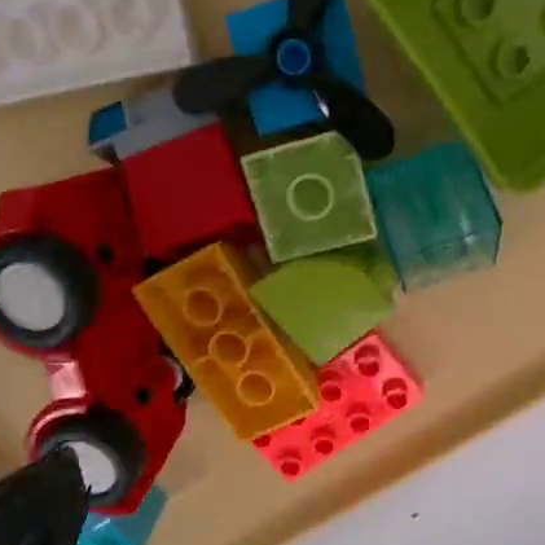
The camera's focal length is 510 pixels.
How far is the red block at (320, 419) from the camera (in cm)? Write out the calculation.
True size ≈ 6.3 cm
Edges: (268, 458), (400, 362)
Size in the image = √((400 − 268)² + (458 − 362)²) = 163 px
Distance = focal length × true size ÷ size in the image = 510 × 6.3 ÷ 163 = 19.7 cm
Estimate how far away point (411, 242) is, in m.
0.152
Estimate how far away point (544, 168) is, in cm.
12.0
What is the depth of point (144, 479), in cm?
14.6
